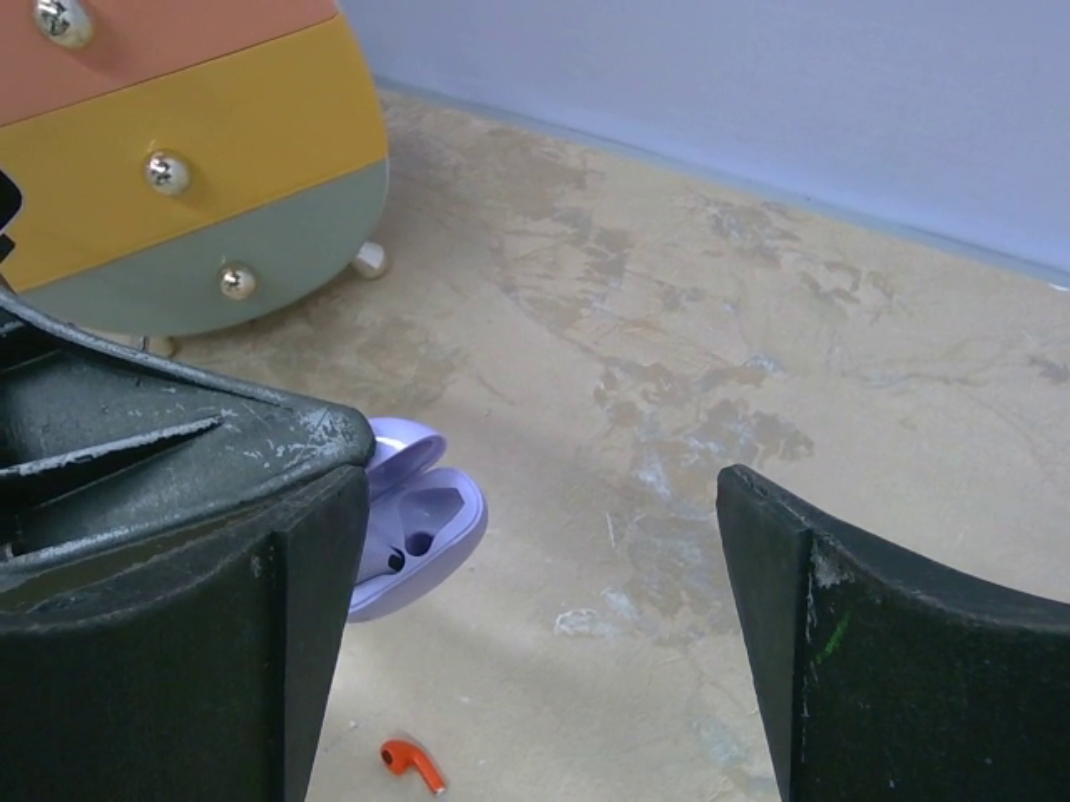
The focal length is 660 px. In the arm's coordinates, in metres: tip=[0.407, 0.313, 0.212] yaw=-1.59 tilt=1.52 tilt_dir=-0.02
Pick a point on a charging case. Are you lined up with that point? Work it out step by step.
Charging case: at (428, 510)
Spot straight below the gripper: (588, 685)
Offset right in the image: about -0.030 m
Offset up in the image: about 0.002 m
Image right, in the arm's axes = (cos(yaw), sin(yaw)) = (cos(-1.59), sin(-1.59)) = (-0.019, -1.000)
Image up, in the arm's axes = (-sin(yaw), cos(yaw)) = (1.000, -0.019)
Move = offset right * image right + offset up * image up = -0.030 * (-0.019, -1.000) + 0.002 * (1.000, -0.019) = (0.003, 0.030) m
Goal = tip + move = (0.407, 0.313) + (0.003, 0.030) = (0.410, 0.343) m
Length of the move = sqrt(0.003^2 + 0.030^2) = 0.030 m
Lined up (within 0.02 m)? 0.030 >= 0.02, so no
